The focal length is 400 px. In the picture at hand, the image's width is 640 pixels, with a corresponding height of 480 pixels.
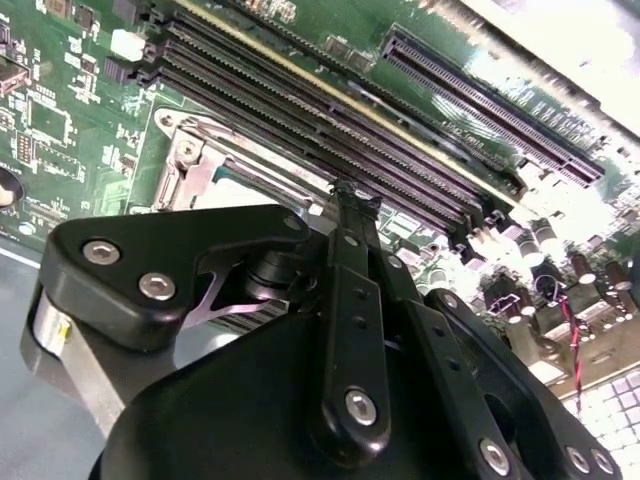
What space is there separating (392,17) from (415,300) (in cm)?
8.7

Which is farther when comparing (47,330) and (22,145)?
(22,145)

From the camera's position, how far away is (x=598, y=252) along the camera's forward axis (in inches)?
6.70

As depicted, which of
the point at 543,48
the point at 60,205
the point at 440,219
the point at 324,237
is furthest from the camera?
the point at 60,205

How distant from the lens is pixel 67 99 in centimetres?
15.6

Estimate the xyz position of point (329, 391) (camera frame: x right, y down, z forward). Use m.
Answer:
(0.002, 0.024, 0.062)

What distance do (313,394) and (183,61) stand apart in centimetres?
12.1

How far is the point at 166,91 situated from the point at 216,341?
0.15 meters

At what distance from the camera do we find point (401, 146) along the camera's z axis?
146 mm

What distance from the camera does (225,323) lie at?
234mm

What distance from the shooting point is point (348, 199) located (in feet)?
0.49

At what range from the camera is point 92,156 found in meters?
0.17

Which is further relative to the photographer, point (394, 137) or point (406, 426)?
point (394, 137)

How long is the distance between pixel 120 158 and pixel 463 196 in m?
0.15

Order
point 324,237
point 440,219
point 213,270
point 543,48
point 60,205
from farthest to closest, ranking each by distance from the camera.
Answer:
point 60,205 → point 440,219 → point 324,237 → point 213,270 → point 543,48

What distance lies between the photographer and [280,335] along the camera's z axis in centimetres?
7.8

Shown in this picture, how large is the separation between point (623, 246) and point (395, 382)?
145mm

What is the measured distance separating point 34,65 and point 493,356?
0.19 meters

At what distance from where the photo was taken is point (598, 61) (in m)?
0.06

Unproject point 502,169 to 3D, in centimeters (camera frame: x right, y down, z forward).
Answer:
(6.9, -2.6, 14.8)

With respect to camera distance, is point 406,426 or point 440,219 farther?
point 440,219

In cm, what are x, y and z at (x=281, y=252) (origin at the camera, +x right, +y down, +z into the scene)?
(-1.0, 0.4, 10.7)

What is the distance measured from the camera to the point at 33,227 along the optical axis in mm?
206
